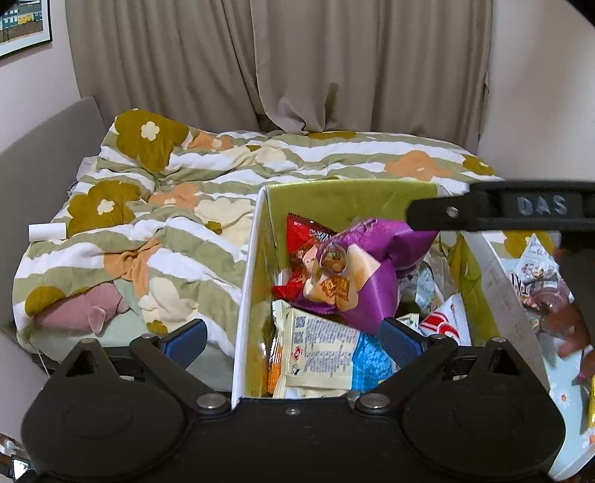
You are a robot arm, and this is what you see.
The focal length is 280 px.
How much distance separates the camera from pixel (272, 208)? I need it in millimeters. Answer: 339 mm
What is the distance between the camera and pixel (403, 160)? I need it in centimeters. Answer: 95.9 cm
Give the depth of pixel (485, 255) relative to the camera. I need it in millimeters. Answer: 246 mm
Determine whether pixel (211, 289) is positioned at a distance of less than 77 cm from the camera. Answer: yes
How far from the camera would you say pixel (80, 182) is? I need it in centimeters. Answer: 77.3 cm
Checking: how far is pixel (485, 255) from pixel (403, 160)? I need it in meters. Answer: 0.831 m
